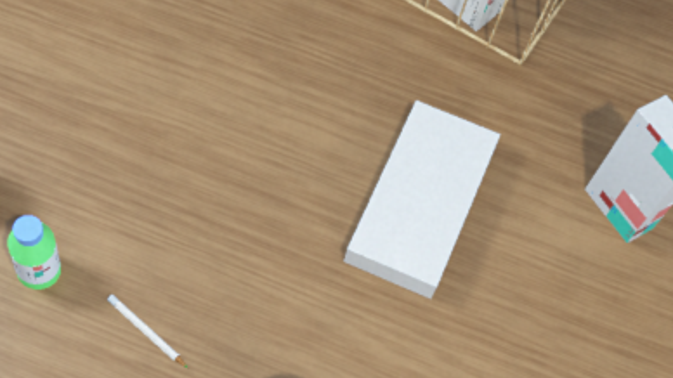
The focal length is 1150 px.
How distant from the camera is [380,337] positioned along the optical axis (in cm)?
128.1

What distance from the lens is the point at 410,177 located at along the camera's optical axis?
1.343 meters

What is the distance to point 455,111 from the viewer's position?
4.714 ft

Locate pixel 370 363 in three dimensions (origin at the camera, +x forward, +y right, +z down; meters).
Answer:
(1.264, 0.037, 0.193)

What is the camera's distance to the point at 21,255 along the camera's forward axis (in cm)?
119.2

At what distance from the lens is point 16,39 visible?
1.413 metres

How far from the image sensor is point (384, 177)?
1.339 meters

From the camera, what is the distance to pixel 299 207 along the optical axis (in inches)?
53.04

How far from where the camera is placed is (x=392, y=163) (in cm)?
134.9

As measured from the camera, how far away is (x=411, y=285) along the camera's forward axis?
1.301m
